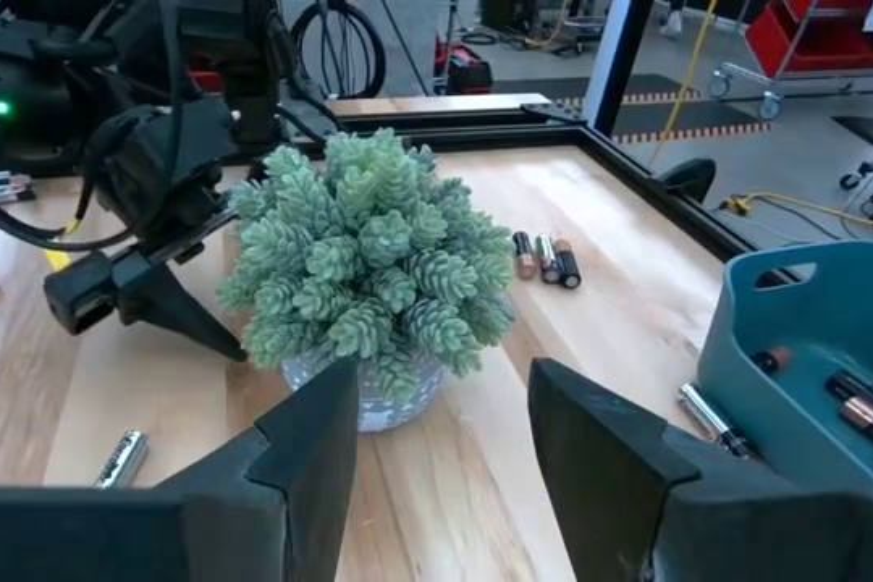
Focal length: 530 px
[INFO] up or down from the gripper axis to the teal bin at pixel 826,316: down
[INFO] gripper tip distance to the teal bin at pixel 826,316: 350 mm
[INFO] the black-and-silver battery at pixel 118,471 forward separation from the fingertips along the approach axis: 107 mm
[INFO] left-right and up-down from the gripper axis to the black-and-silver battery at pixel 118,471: 140 mm to the left; 111 mm down
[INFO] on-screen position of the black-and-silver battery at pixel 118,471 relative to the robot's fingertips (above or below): below
